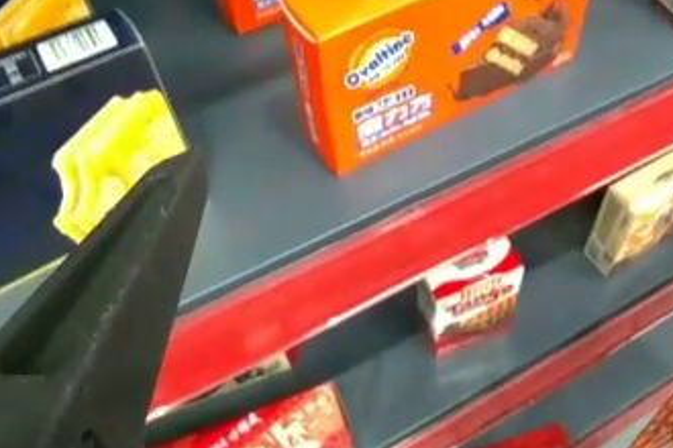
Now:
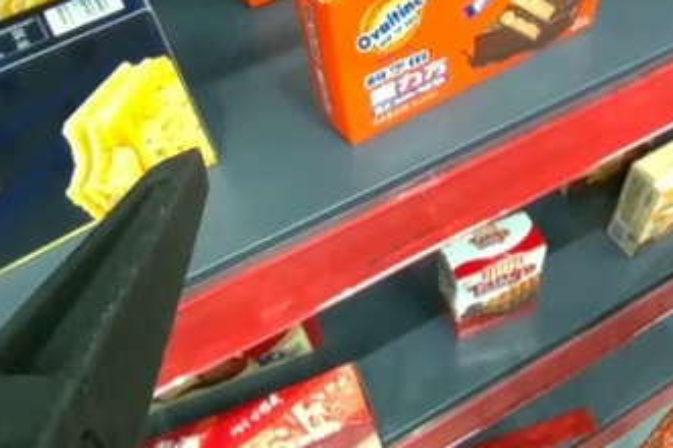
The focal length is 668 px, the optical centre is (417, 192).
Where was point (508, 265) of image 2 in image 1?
[487, 286]
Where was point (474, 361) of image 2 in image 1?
[451, 378]
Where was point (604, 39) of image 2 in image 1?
[585, 73]
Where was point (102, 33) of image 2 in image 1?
[96, 69]
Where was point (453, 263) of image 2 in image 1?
[433, 284]
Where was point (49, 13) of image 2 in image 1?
[42, 47]
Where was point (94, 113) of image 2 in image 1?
[84, 144]
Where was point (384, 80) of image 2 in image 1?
[371, 114]
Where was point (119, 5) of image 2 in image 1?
[112, 40]
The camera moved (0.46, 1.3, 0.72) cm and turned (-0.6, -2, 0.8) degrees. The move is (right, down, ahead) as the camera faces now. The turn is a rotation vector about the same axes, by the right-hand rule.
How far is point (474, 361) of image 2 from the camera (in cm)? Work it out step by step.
Match in image 1: (451, 378)
Lens distortion: small
With the camera's turn undone = (451, 378) rotated by (0.6, 2, -0.8) degrees = (477, 370)
Disparity in y = 370 - 361 = 9 px, too small to triangulate
Depth by eye ≈ 73.6 cm
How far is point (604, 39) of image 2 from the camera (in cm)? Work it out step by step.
Match in image 1: (585, 73)
Lens distortion: small
With the camera's turn undone = (585, 73) rotated by (0.6, 2, -0.8) degrees = (609, 62)
Disparity in y = 62 - 39 = 23 px
Pixels from centre = 62 - 192 = -130 px
Depth = (focal length × move down - pixels from centre × move ahead) / disparity = (668 × 1.3 - (-130) × 0.72) / 23 = (868.4 - (-93.6)) / 23 = 962 / 23 = 41.8 cm
